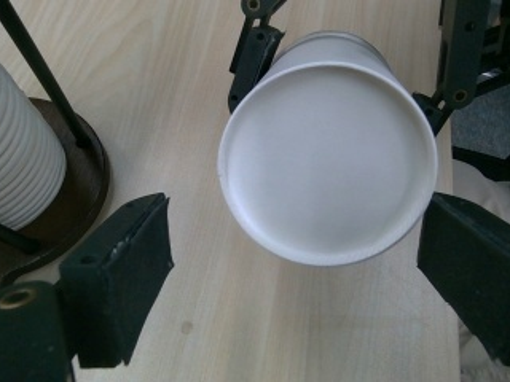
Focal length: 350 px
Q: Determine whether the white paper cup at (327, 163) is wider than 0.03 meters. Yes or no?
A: yes
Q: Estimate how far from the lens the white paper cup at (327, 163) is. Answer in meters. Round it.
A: about 0.09 meters
